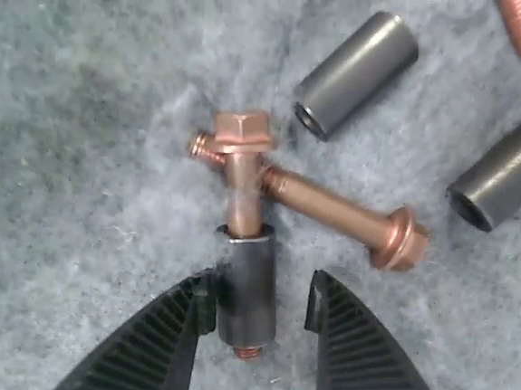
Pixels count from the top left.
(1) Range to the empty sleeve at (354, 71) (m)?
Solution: Close to 0.116 m.
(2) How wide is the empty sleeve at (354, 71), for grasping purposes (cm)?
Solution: I'd put it at 1.7 cm.
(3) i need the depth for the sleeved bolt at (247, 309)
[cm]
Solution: 12.3 cm.
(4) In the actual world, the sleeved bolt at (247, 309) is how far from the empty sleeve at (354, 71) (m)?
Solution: approx 0.076 m
